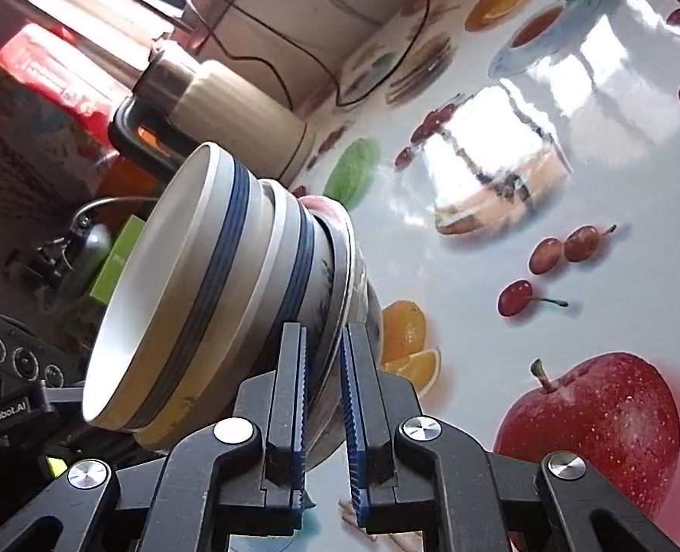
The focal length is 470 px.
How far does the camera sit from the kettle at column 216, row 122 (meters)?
It's 0.538 m away.
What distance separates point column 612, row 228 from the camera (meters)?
The camera is 0.187 m from point column 612, row 228.
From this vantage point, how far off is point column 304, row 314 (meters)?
That's 0.139 m.
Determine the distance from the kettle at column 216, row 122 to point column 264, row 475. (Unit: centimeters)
Around 52.9 cm.
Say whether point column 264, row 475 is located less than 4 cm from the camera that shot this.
No.
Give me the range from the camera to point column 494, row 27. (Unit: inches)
Roughly 13.8 in from the viewpoint.
